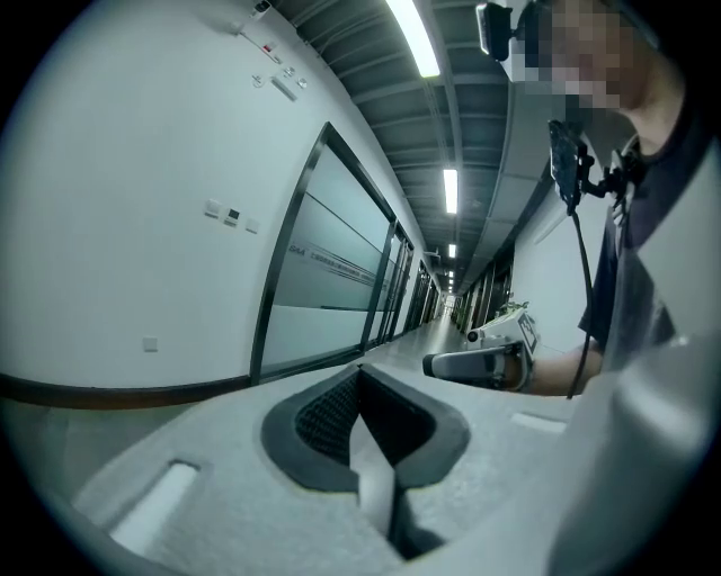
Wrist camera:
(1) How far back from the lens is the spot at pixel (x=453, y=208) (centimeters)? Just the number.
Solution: 276.3
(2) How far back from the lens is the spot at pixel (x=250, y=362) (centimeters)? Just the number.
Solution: 124.9
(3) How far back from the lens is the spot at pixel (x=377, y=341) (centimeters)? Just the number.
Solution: 353.9
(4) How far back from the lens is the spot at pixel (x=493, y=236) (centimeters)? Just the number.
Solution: 305.9
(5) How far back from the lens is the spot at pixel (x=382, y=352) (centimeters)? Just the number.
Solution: 320.5
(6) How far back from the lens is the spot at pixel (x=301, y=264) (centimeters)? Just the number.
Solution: 158.8
